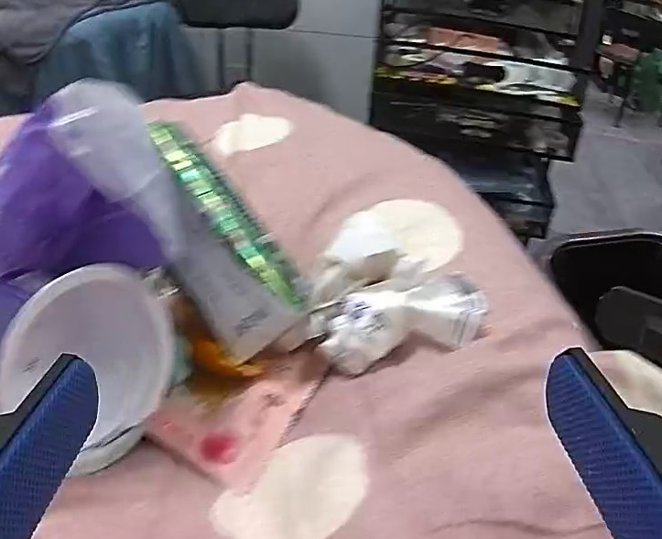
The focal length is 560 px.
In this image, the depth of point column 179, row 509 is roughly 21 centimeters.
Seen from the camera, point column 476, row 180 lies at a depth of 91 centimeters.
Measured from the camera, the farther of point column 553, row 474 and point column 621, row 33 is point column 621, row 33.
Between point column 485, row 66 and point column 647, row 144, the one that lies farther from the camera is point column 647, row 144.
